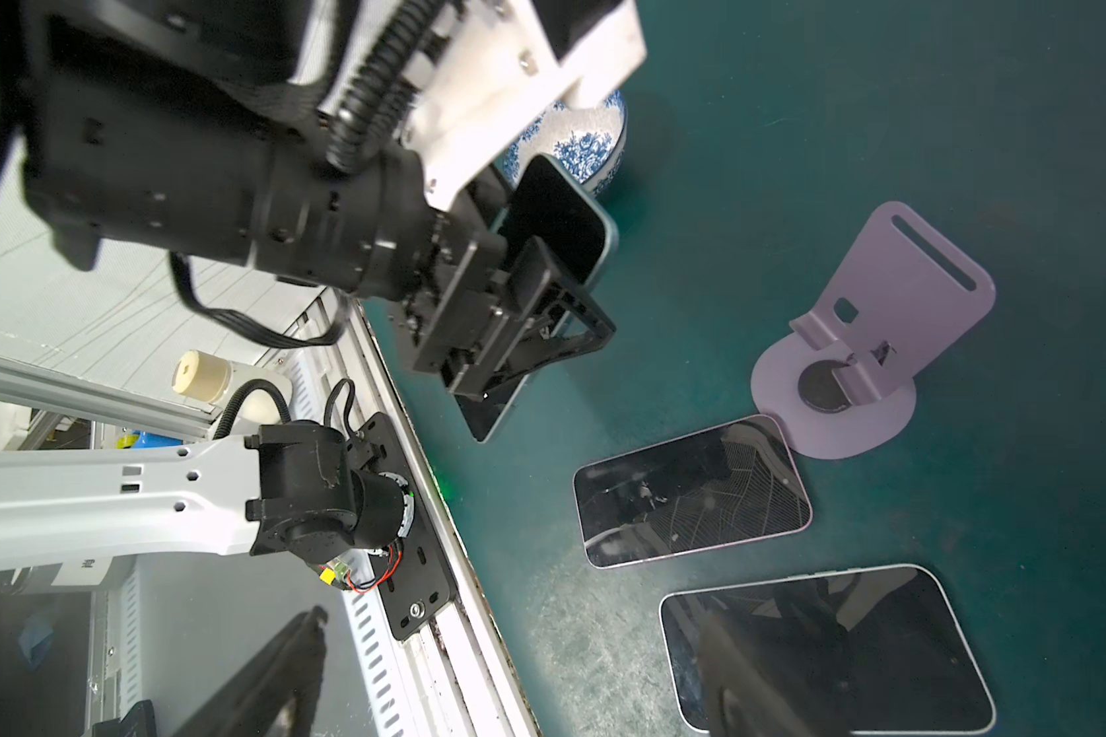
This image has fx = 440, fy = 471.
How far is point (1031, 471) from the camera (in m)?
0.23
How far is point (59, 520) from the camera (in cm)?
23.6
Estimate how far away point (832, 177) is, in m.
0.33
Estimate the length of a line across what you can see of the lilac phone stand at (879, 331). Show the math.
Real size ≈ 14.4 cm
Edge pixels: (790, 445), (950, 242)
Size in pixels = √((950 − 790)² + (445 − 242)²) = 258 px
